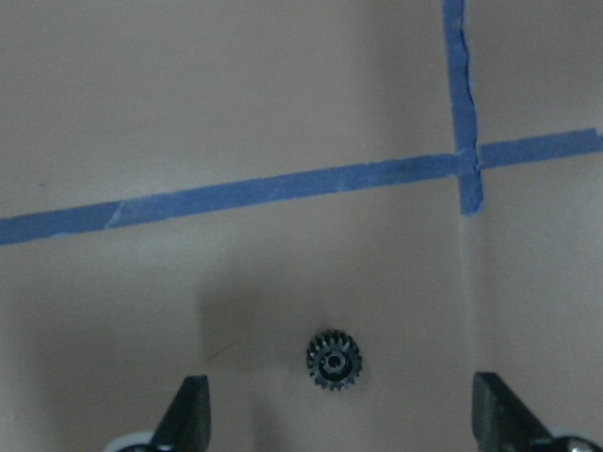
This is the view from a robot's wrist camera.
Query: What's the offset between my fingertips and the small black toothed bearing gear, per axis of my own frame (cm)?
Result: 0.0 to the left; 0.2 up; 1.8 forward
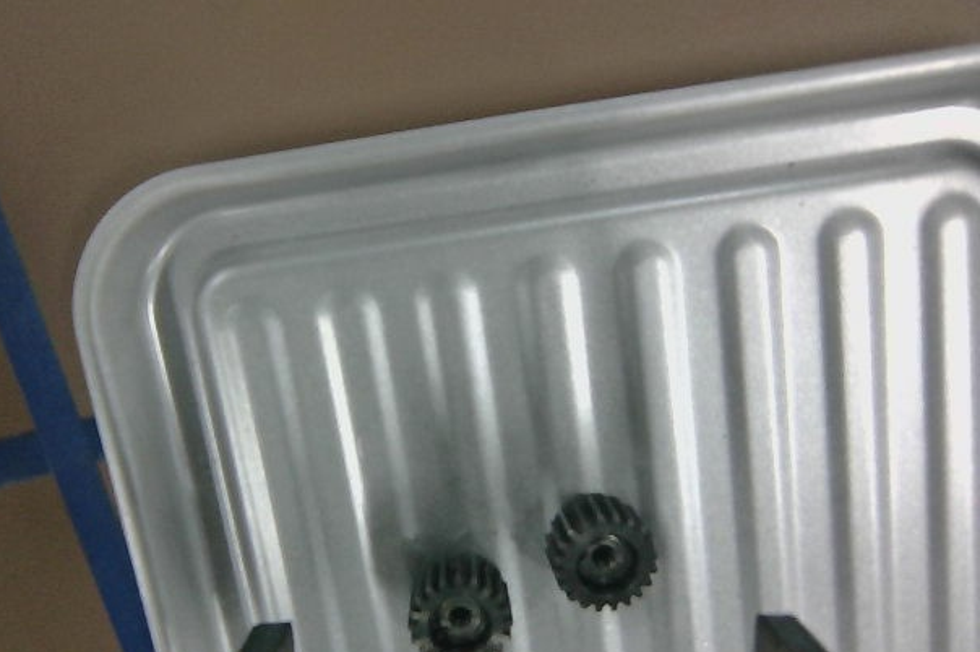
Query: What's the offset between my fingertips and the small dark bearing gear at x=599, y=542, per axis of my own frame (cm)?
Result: 1.6 to the right; 2.2 up; 0.5 back
